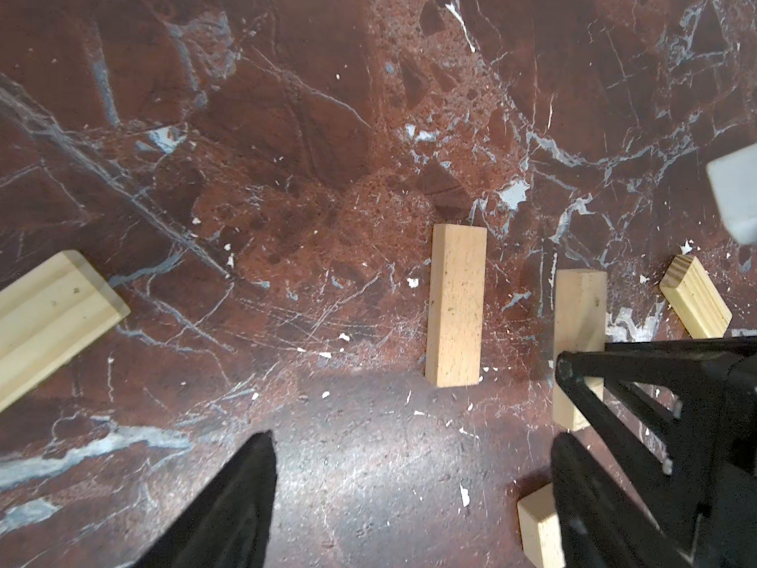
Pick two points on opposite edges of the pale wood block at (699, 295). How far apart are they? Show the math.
True size ≈ 3.3 cm
Edges: (674, 311), (714, 286)
Size in pixels = √((714 − 674)² + (311 − 286)²) = 47 px
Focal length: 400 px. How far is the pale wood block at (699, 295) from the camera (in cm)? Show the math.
Depth = focal length × true size / size in pixels = 400 × 3.3 / 47 = 28.1 cm
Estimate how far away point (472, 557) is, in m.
0.216
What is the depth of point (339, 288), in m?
0.188
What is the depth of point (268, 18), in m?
0.177
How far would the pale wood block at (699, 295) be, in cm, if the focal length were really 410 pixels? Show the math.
Depth = focal length × true size / size in pixels = 410 × 3.3 / 47 = 28.8 cm
